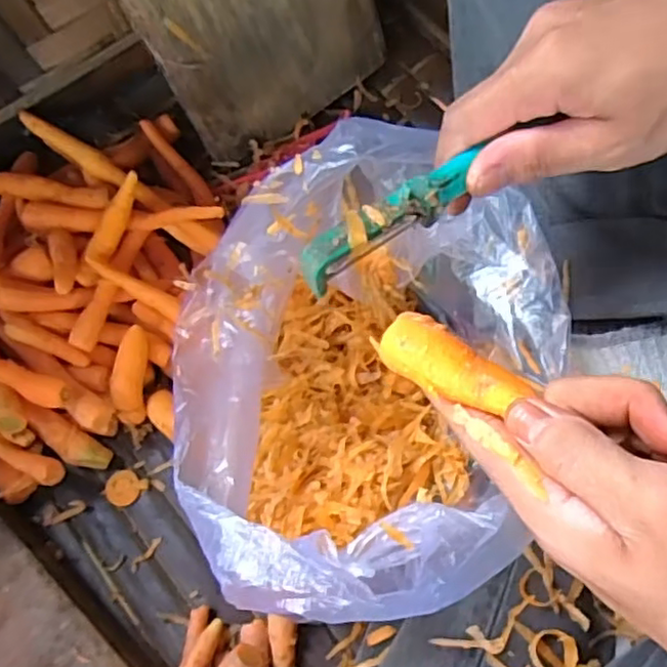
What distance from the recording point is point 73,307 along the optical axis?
441 millimetres

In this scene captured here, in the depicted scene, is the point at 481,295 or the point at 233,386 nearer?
the point at 233,386

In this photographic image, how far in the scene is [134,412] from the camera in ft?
1.413

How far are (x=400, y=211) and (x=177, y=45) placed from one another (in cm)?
24.6

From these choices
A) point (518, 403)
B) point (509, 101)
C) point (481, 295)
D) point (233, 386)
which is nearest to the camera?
point (518, 403)

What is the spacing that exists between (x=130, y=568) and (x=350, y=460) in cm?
17.6

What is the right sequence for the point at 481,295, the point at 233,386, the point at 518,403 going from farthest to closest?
the point at 481,295 > the point at 233,386 > the point at 518,403

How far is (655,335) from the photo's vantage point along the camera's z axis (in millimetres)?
313

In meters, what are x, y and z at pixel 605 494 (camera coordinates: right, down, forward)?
(0.084, 0.050, 0.191)

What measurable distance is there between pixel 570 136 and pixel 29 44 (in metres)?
0.367

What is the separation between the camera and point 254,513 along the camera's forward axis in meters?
0.344

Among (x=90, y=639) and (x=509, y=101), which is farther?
(x=90, y=639)

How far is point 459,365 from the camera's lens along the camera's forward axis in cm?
23.4

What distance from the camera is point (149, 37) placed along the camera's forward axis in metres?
0.419

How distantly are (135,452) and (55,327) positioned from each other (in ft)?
0.306

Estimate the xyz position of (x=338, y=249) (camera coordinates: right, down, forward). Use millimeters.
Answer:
(3, -31, 249)

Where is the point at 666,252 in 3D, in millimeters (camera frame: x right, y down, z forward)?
(166, -40, 312)

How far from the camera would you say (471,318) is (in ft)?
1.176

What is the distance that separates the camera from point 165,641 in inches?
15.50

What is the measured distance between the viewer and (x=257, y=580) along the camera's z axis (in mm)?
227

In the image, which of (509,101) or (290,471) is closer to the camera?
(509,101)

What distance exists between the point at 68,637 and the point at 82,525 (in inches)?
3.01

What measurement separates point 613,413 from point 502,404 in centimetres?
3.8
